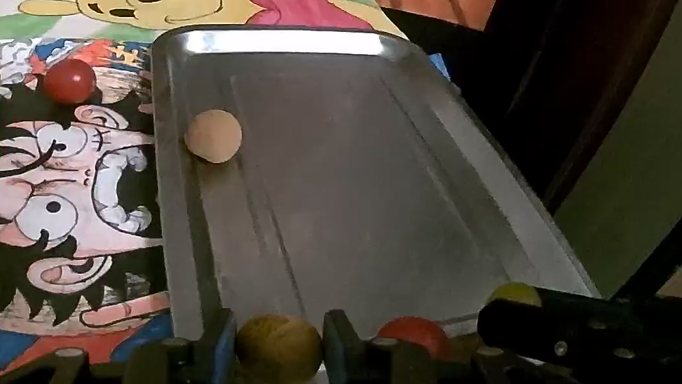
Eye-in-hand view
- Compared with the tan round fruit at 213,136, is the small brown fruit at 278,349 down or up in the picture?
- Down
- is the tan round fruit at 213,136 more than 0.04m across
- Nope
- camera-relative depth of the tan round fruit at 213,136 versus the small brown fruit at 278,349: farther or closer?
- Farther
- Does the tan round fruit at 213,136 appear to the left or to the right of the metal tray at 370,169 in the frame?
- Left
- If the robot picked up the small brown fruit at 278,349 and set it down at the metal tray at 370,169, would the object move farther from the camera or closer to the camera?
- Farther
